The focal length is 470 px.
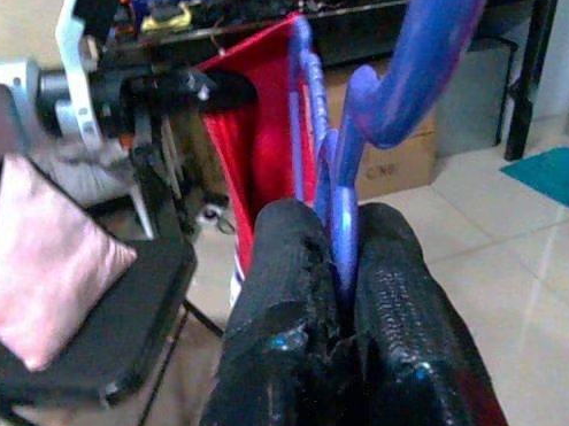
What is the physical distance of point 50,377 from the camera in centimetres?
77.1

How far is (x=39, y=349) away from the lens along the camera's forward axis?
783 mm

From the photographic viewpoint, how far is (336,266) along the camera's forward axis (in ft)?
0.24

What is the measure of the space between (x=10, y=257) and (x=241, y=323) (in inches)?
32.26

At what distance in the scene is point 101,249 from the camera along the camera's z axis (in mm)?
858

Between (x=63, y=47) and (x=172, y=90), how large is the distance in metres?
0.07

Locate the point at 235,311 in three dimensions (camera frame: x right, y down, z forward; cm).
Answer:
(-0.7, 1.4, 6.6)

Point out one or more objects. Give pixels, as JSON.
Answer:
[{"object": "blue hanger", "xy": [414, 51]}]

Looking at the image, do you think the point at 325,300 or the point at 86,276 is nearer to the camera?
the point at 325,300

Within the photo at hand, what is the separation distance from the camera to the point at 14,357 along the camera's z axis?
2.663ft

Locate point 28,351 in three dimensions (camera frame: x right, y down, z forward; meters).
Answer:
(-0.418, 0.226, 0.779)

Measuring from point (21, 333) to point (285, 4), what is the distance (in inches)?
38.73

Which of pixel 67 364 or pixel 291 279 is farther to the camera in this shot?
pixel 67 364

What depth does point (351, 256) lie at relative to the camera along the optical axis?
73 millimetres

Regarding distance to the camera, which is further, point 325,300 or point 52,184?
point 52,184

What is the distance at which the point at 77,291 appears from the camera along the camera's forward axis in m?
0.81

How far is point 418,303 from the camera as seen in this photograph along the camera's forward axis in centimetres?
6.3
